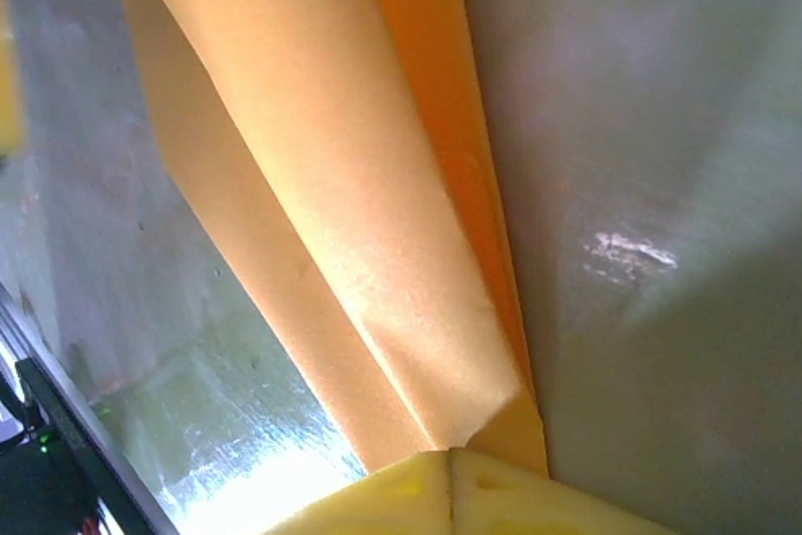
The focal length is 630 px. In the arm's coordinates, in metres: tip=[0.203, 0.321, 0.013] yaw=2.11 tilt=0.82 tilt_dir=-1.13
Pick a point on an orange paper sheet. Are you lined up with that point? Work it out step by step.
Orange paper sheet: pixel (302, 41)
Spot straight below the gripper: (464, 470)
Error right in the picture: about -0.020 m
Error up in the picture: about 0.062 m
Picture right, in the arm's axes = (cos(yaw), sin(yaw)) = (cos(2.11), sin(2.11)) = (-0.513, 0.858)
Picture up, in the arm's axes = (-sin(yaw), cos(yaw)) = (-0.858, -0.513)
Move = error right * picture right + error up * picture up = -0.020 * (-0.513, 0.858) + 0.062 * (-0.858, -0.513) = (-0.043, -0.049) m
New position = tip + move = (0.203, 0.321) + (-0.043, -0.049) = (0.160, 0.272) m
Length of the move = sqrt((-0.043)^2 + (-0.049)^2) = 0.065 m
Lined up (within 0.02 m)? 0.065 >= 0.02, so no
